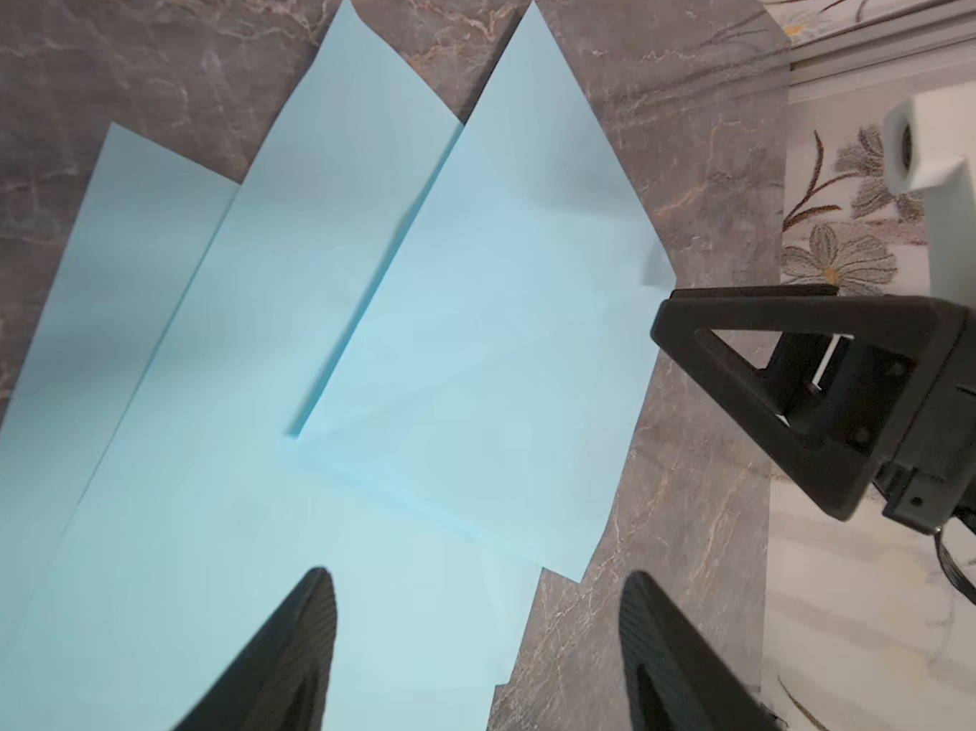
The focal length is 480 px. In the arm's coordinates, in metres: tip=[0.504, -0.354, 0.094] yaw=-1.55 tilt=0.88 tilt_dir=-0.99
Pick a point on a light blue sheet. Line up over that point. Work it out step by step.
Light blue sheet: pixel (207, 517)
Spot straight below the gripper: (293, 494)
Error right in the picture ≈ -0.024 m
Error up in the picture ≈ 0.000 m
Picture right, in the arm's axes = (cos(yaw), sin(yaw)) = (cos(-1.55), sin(-1.55)) = (0.021, -1.000)
Picture up, in the arm's axes = (-sin(yaw), cos(yaw)) = (1.000, 0.021)
Move = error right × picture right + error up × picture up = -0.024 × (0.021, -1.000) + 0.000 × (1.000, 0.021) = (-0.001, 0.024) m
New position = tip + move = (0.504, -0.354) + (-0.001, 0.024) = (0.503, -0.330) m
Length of the move = √((-0.001)² + 0.024²) = 0.024 m
Lined up before the move (within 0.02 m)? 0.024 ≥ 0.02, so no
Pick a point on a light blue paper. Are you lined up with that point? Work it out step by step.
Light blue paper: pixel (475, 412)
Spot straight below the gripper: (293, 494)
Error right in the picture ≈ 0.077 m
Error up in the picture ≈ 0.012 m
Picture right, in the arm's axes = (cos(yaw), sin(yaw)) = (cos(-1.55), sin(-1.55)) = (0.021, -1.000)
Picture up, in the arm's axes = (-sin(yaw), cos(yaw)) = (1.000, 0.021)
Move = error right × picture right + error up × picture up = 0.077 × (0.021, -1.000) + 0.012 × (1.000, 0.021) = (0.014, -0.077) m
New position = tip + move = (0.504, -0.354) + (0.014, -0.077) = (0.518, -0.431) m
Length of the move = √(0.014² + (-0.077)²) = 0.078 m
Lined up (within 0.02 m)? 0.078 ≥ 0.02, so no
